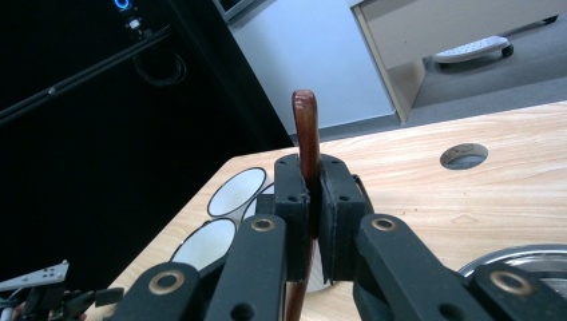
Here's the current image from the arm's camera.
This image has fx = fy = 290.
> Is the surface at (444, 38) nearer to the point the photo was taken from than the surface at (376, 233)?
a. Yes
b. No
b. No
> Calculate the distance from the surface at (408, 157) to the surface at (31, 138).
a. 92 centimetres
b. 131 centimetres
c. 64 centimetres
b. 131 centimetres
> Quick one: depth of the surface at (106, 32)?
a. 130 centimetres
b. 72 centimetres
a. 130 centimetres
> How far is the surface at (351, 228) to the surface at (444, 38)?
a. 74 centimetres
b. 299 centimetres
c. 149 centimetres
c. 149 centimetres
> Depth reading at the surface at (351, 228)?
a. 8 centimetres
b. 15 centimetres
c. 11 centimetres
a. 8 centimetres
